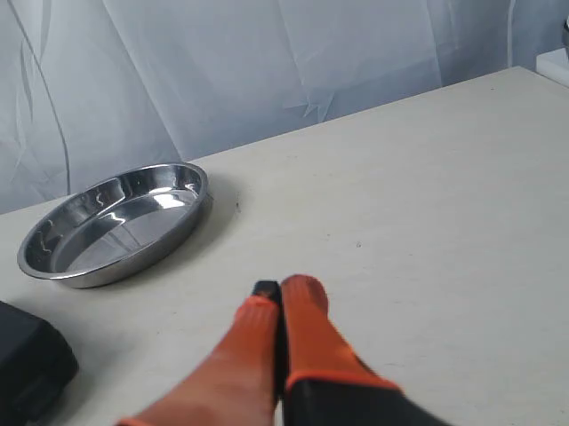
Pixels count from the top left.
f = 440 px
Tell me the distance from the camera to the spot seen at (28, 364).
around 34.4 centimeters
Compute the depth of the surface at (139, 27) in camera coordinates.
around 64.3 centimeters
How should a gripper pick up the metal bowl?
Pinch its rim from above.
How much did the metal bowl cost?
I can't tell its price from the photo.
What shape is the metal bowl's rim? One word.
Round
